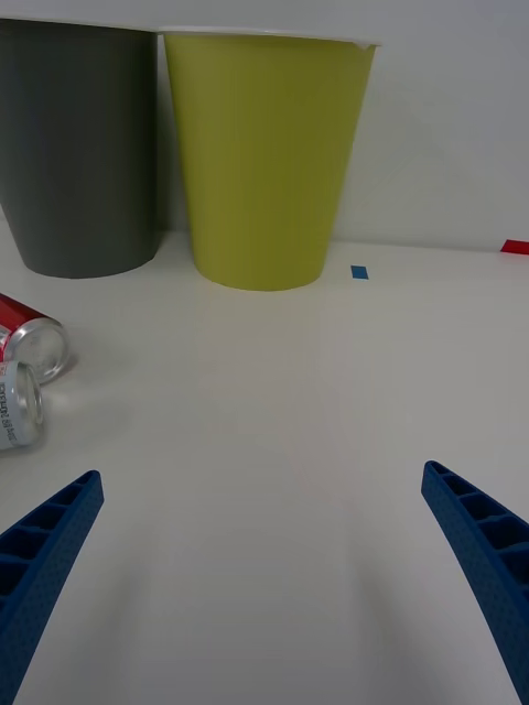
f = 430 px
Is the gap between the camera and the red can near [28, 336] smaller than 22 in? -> yes
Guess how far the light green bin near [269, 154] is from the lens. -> 15.0 in
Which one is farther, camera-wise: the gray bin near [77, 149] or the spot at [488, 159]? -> the spot at [488, 159]
